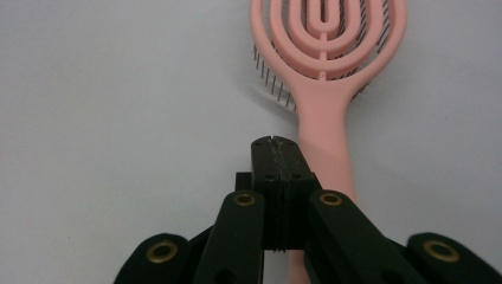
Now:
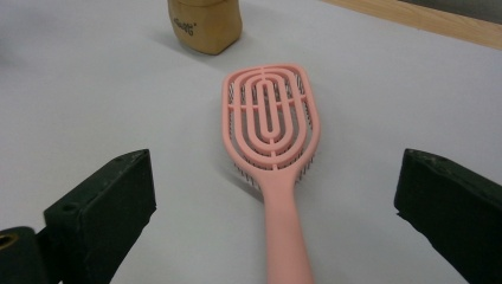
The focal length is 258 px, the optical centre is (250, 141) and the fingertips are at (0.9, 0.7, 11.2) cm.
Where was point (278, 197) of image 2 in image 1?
[321, 118]
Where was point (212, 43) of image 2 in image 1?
out of view
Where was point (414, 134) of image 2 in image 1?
out of view
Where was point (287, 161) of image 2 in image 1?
[342, 70]
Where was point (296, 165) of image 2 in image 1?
[355, 78]
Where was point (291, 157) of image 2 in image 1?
[350, 66]
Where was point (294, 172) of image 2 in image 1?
[350, 88]
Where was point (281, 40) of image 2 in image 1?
out of view
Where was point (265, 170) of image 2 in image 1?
[307, 78]
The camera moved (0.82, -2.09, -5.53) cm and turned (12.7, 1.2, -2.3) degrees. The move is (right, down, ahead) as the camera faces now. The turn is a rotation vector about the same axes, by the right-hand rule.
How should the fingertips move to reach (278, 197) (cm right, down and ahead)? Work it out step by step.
Same point in image 1: (321, 118)
Lens distortion: small
Corrected for the turn = (321, 118) rotated by (-12.7, -1.2, 2.3) degrees = (315, 178)
Parallax in x = 315 - 278 = 37 px
Pixels from centre = 315 - 250 = 65 px
Depth = (focal length · move right - pixels from centre · move ahead) / parallax = (258 · 0.82 - 65 · (-5.53)) / 37 = (211.56 - (-359.45)) / 37 = 571.01 / 37 = 15.4 cm
Right of the camera = (x - centre x) · depth / focal length = (278 - 250) · 15.4 / 258 = 1.7 cm
Down from the camera = (y - centre y) · depth / focal length = (197 - 141) · 15.4 / 258 = 3.3 cm
Offset = (right, down, depth) - fingertips = (1.7, 3.3, 15.4) - (0.9, 0.7, 11.2) = (0.8, 2.6, 4.2) cm
If I closed now, would that point be between the fingertips? no
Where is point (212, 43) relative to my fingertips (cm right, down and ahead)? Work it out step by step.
Same point in image 1: out of view, so can't triangulate
Depth by eye ≈ 28.3 cm
Right of the camera ≈ -4.2 cm
Down from the camera ≈ -10.9 cm
Offset = (right, down, depth) - fingertips = (-4.2, -10.9, 28.3) - (0.9, 0.7, 11.2) = (-5.1, -11.6, 17.1) cm
If I closed now, would that point be between the fingertips? no
